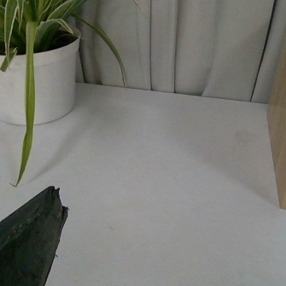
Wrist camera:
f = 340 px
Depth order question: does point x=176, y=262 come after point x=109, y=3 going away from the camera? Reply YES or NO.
NO
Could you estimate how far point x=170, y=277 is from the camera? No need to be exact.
About 35 centimeters
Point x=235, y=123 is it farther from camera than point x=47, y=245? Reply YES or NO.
YES
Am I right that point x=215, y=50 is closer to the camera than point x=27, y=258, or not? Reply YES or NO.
NO
